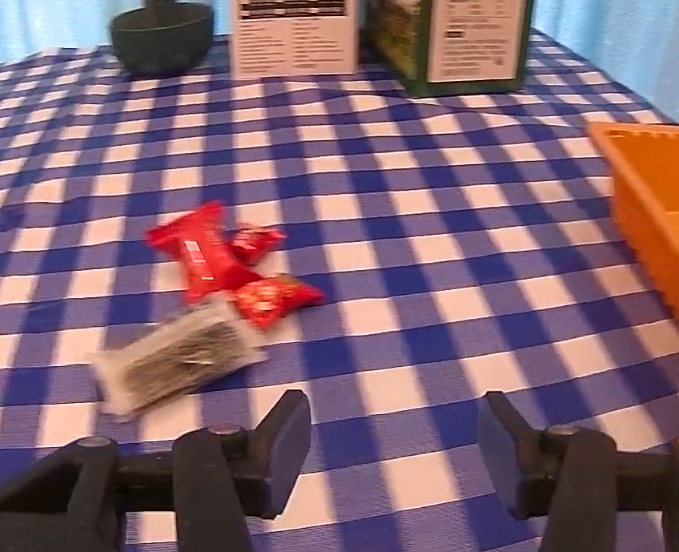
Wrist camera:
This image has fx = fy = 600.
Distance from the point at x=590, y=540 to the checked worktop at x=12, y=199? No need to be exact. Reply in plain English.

A straight line from the checked worktop at x=12, y=199 to the point at x=590, y=540 would be 47 cm long.

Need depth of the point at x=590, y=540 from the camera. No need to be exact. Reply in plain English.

The estimated depth of the point at x=590, y=540 from the camera is 6 cm.

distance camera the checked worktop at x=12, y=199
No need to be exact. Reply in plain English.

The depth of the checked worktop at x=12, y=199 is 42 cm.

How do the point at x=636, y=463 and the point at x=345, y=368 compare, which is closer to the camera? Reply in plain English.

When the point at x=636, y=463 and the point at x=345, y=368 are compared by distance to the camera, the closer is the point at x=636, y=463.

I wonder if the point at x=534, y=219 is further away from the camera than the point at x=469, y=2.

No.

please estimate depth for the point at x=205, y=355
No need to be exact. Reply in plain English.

The range from the camera to the point at x=205, y=355 is 29 cm.

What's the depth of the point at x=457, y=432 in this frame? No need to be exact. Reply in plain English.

Along the camera's viewing axis, the point at x=457, y=432 is 28 cm out.

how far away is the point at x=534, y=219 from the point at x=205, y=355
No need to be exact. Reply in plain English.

Measured point to point, the point at x=205, y=355 and the point at x=534, y=219 are 25 cm apart.

